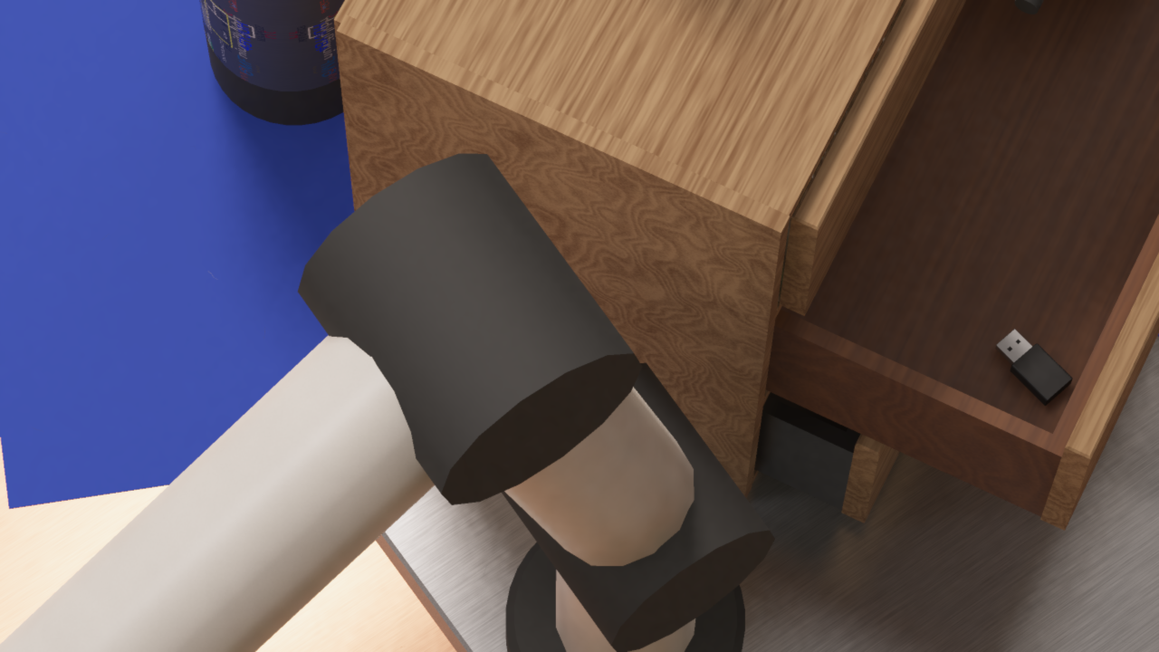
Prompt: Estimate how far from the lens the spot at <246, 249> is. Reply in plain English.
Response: From the viewpoint of this photo, the spot at <246, 249> is 2.02 m away.

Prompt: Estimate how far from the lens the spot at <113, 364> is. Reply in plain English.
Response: From the viewpoint of this photo, the spot at <113, 364> is 2.00 m away.

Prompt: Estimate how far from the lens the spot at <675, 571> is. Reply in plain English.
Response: From the viewpoint of this photo, the spot at <675, 571> is 1.73 m away.

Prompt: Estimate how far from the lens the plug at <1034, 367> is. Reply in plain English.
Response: From the viewpoint of this photo, the plug at <1034, 367> is 1.87 m away.

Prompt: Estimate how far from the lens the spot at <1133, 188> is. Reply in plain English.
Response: From the viewpoint of this photo, the spot at <1133, 188> is 1.91 m away.

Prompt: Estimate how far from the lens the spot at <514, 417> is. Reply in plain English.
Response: From the viewpoint of this photo, the spot at <514, 417> is 1.42 m away.

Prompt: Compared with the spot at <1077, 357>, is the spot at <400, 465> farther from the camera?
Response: no

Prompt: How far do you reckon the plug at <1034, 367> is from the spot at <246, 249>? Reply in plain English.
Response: The segment joining the plug at <1034, 367> and the spot at <246, 249> has a length of 0.40 m.

